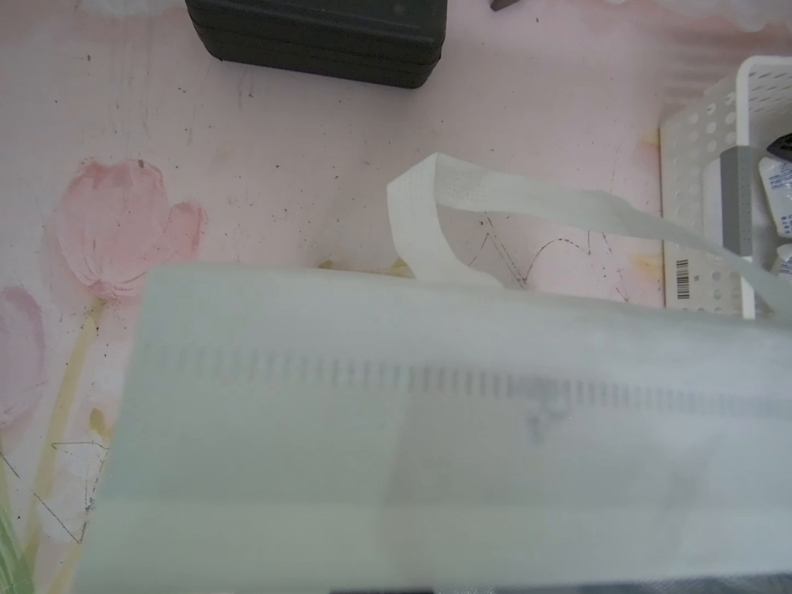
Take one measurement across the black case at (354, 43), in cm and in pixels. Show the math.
True size: about 18.2 cm
Edge pixels: (204, 43), (442, 43)
Size in the image = 442 - 204 = 238 px
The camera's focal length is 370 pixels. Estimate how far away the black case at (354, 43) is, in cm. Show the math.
Distance = focal length * true size / size in the image = 370 * 18.2 / 238 = 28.3 cm
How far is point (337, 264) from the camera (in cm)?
32.4
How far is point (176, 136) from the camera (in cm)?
30.5
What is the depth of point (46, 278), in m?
0.292
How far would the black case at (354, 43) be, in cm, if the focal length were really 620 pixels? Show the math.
Distance = focal length * true size / size in the image = 620 * 18.2 / 238 = 47.4 cm
